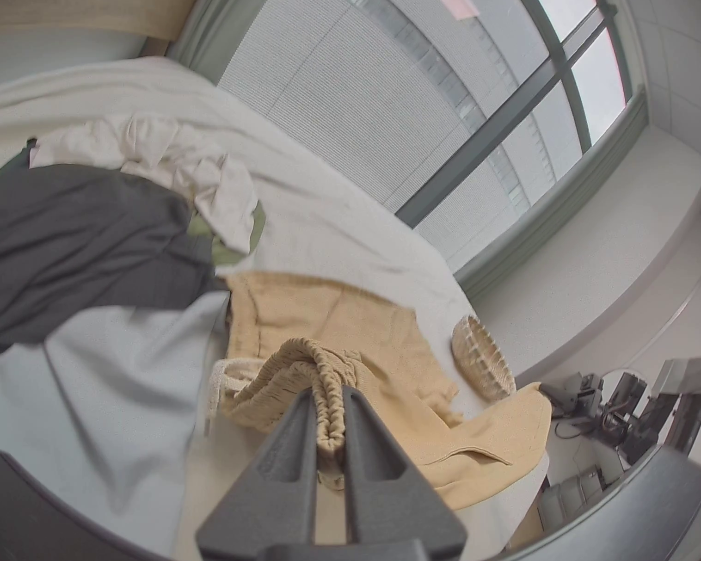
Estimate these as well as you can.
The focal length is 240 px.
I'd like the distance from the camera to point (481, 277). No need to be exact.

roughly 185 centimetres

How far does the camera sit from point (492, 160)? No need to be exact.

roughly 135 centimetres

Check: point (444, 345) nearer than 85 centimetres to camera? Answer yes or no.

yes

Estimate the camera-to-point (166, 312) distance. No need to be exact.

roughly 17 centimetres

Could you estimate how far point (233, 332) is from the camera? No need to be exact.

roughly 20 centimetres

